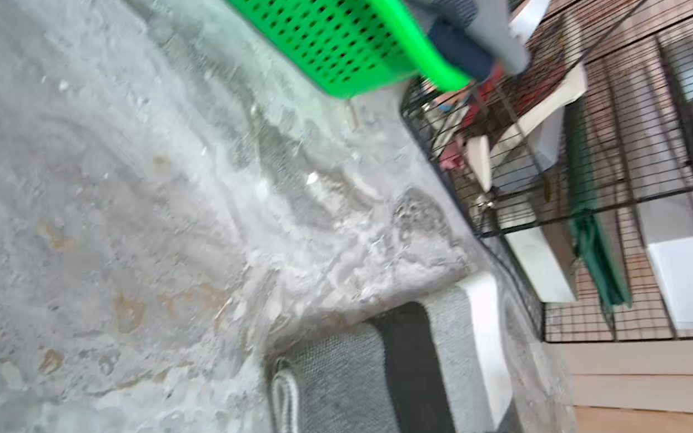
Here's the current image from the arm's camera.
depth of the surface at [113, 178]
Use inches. 6.5 in
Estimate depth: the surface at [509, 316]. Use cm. 48.4 cm
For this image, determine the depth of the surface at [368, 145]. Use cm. 33.7 cm
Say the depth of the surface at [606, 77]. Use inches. 21.8 in
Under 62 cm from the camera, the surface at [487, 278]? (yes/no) yes
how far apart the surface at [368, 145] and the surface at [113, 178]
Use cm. 21.8 cm
